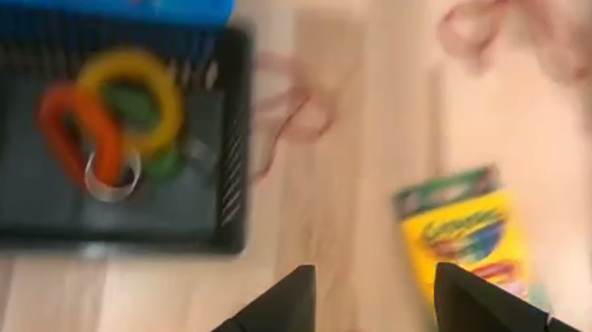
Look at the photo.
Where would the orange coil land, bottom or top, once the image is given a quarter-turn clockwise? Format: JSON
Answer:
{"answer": "top"}
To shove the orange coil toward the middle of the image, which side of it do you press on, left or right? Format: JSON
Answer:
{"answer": "left"}
